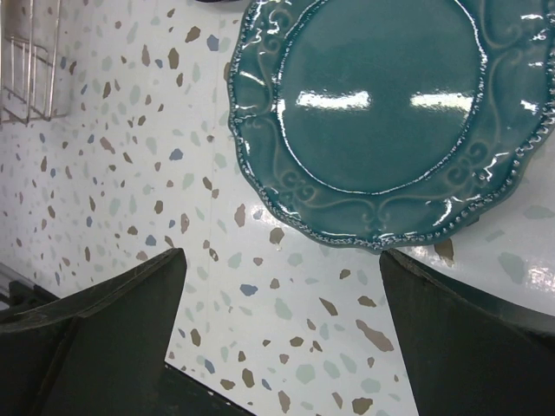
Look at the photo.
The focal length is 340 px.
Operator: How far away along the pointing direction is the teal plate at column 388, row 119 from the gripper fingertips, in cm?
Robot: 10.1 cm
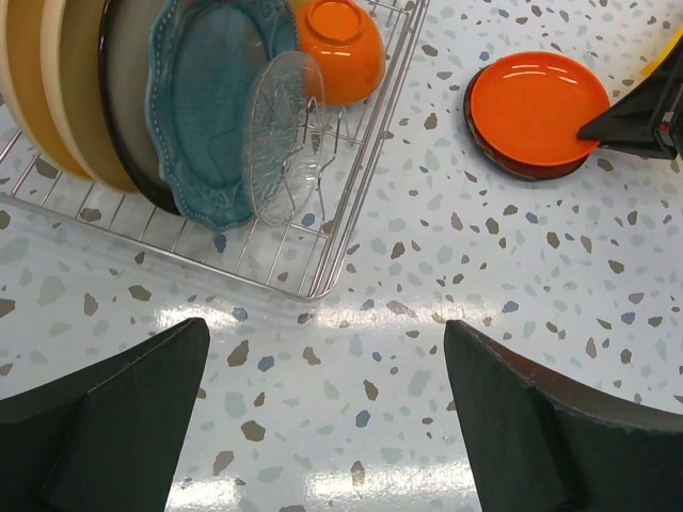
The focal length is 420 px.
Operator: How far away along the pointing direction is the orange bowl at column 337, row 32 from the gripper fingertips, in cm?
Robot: 33.9 cm
